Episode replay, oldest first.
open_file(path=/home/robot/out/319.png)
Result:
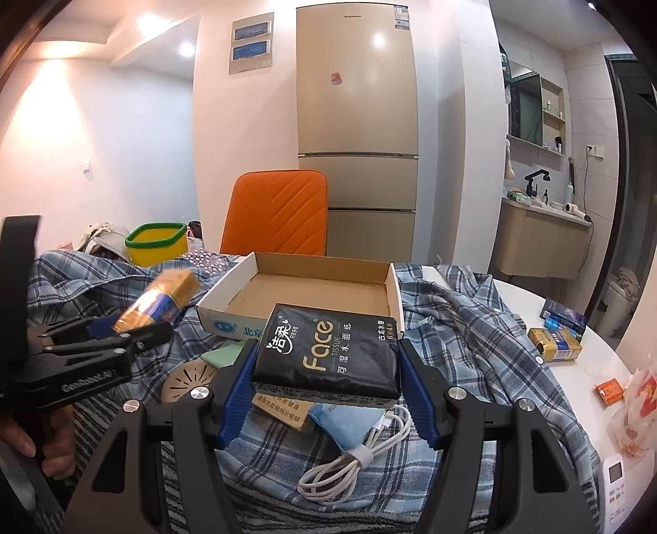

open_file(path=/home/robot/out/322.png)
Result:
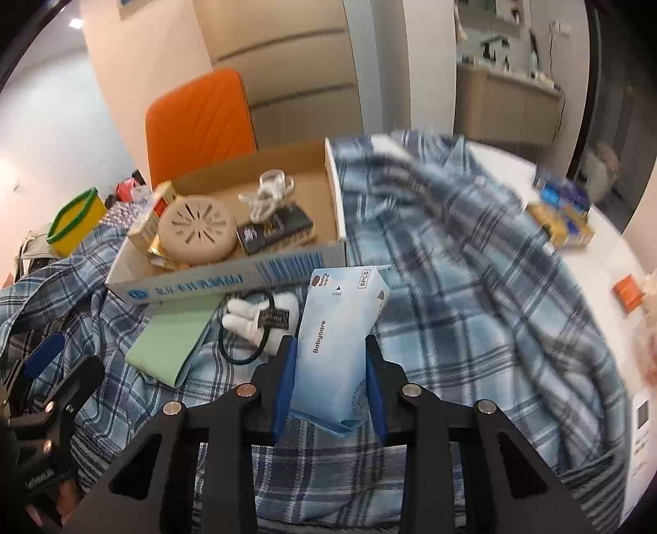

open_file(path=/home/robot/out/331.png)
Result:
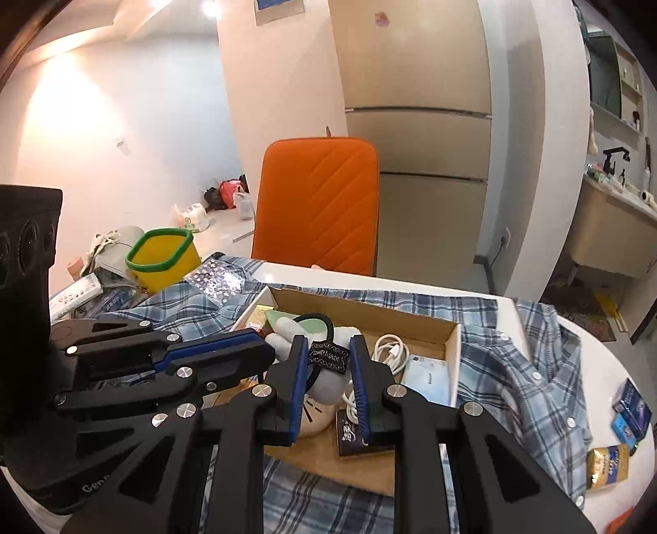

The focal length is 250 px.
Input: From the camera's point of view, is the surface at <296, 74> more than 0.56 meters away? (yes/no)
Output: yes
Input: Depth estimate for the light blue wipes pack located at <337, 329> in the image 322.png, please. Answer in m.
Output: 0.108 meters
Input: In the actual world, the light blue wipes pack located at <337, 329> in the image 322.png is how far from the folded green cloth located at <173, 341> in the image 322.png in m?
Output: 0.141 meters
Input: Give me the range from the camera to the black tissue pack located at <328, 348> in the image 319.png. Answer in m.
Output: 0.105 meters
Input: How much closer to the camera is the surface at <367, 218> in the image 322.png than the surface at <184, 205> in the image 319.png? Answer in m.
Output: 2.705 meters
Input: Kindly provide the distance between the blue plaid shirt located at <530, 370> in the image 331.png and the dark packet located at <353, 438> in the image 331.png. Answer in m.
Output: 0.215 meters
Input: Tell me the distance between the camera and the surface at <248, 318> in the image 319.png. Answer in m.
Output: 0.261 meters
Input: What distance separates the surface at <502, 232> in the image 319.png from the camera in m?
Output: 1.146 meters
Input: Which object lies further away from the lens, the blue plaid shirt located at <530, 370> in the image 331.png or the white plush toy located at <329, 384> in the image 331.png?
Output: the blue plaid shirt
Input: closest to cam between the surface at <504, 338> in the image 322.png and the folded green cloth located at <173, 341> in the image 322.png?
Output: the surface at <504, 338> in the image 322.png
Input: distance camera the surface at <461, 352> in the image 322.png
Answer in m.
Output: 0.140 meters
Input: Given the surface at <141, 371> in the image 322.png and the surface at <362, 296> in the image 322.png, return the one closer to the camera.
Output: the surface at <362, 296> in the image 322.png
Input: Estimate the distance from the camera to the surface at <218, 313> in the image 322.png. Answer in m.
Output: 0.187 meters
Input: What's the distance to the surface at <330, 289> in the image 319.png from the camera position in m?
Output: 0.398 meters
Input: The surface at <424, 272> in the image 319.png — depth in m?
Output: 0.470 meters
